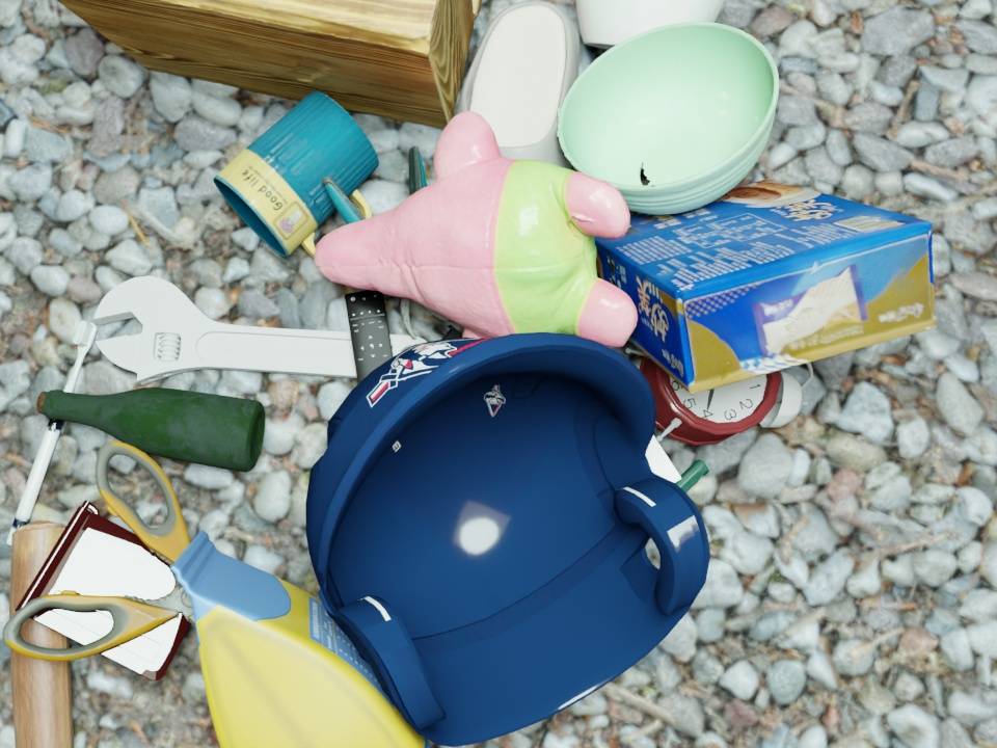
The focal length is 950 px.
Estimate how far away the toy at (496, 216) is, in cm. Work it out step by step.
Edges: (333, 229), (627, 342)
Real span ≈ 21.9 cm
Span in the image = √((627 - 333)² + (342 - 229)²) = 315 px
Distance from the camera = focal length × real span / span in the image = 950 × 21.9 / 315 = 66.0 cm
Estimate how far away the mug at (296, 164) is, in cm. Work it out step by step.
Edges: (251, 229), (364, 132)
Real span ≈ 11.8 cm
Span in the image = √((364 - 251)² + (229 - 132)²) = 149 px
Distance from the camera = focal length × real span / span in the image = 950 × 11.8 / 149 = 75.2 cm
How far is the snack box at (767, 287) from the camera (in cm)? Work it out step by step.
Edges: (637, 311), (930, 231)
Real span ≈ 20.6 cm
Span in the image = √((930 - 637)² + (311 - 231)²) = 304 px
Distance from the camera = focal length × real span / span in the image = 950 × 20.6 / 304 = 64.4 cm
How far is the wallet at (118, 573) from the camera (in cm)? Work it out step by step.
Edges: (49, 553), (179, 644)
Real span ≈ 11.7 cm
Span in the image = √((179 - 49)² + (644 - 553)²) = 159 px
Distance from the camera = focal length × real span / span in the image = 950 × 11.7 / 159 = 69.9 cm
